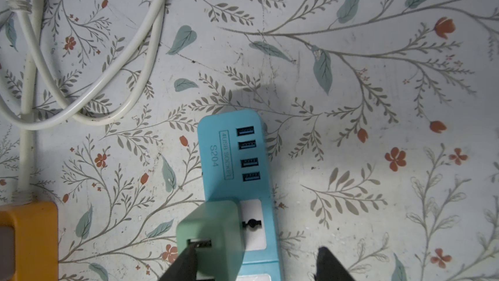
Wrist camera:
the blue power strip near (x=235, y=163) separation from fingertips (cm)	6.7
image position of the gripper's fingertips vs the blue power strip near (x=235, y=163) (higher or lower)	lower
